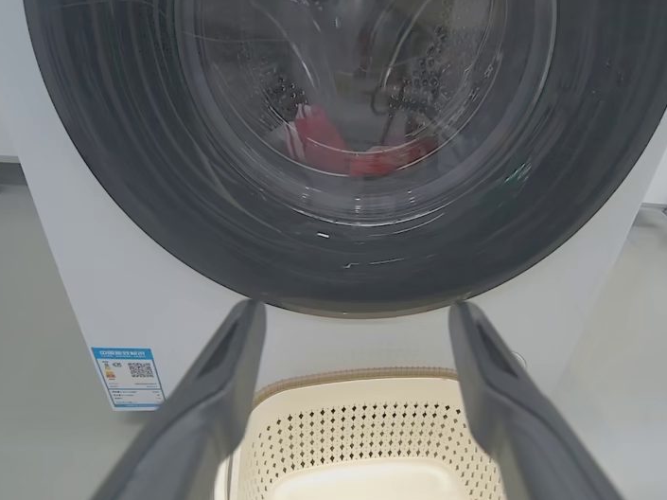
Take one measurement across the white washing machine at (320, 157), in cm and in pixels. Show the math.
Real size ~ 54.8 cm
Edges: (20, 157), (658, 157)
Size in the image = 658 - 20 = 638 px
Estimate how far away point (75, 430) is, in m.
0.552
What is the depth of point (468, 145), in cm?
42.7
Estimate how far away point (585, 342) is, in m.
0.760
